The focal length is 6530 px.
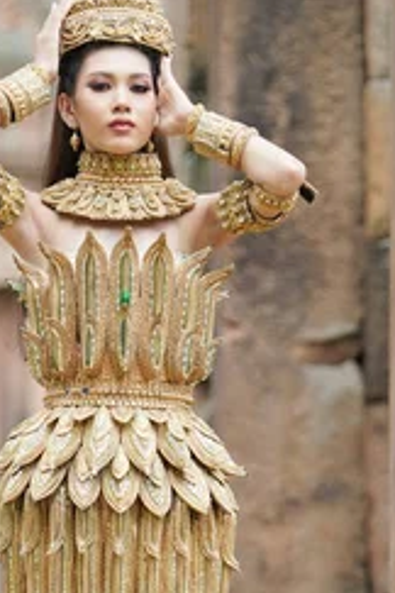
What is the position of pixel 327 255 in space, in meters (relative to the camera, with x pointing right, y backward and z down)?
(0.45, -22.68, -0.14)

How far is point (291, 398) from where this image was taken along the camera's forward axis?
74.6 feet

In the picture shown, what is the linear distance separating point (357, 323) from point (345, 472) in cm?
52

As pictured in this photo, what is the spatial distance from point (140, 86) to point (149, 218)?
28 cm

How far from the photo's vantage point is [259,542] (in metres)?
22.7

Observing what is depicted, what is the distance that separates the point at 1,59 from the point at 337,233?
1035 cm

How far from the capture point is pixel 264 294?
898 inches

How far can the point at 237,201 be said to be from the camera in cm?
1390

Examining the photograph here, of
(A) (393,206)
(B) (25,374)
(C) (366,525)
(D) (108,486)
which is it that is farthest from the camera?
(B) (25,374)

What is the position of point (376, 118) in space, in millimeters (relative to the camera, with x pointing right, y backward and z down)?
(613, -22390, -609)

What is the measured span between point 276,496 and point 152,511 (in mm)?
9217

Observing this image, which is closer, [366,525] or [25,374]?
[366,525]

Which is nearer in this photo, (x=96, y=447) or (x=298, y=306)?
(x=96, y=447)

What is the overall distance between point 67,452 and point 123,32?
0.92 metres

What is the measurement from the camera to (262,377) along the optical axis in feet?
74.7

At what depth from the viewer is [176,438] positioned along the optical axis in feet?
44.6

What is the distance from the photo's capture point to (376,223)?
73.5ft

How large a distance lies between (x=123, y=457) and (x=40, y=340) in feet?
1.59

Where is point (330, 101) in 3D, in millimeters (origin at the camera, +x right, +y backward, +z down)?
(459, -22571, -673)

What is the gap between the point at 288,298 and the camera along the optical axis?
22756 mm

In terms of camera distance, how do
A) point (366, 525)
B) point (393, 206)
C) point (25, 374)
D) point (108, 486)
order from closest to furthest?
point (108, 486) → point (393, 206) → point (366, 525) → point (25, 374)

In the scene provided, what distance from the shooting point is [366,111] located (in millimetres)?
22496
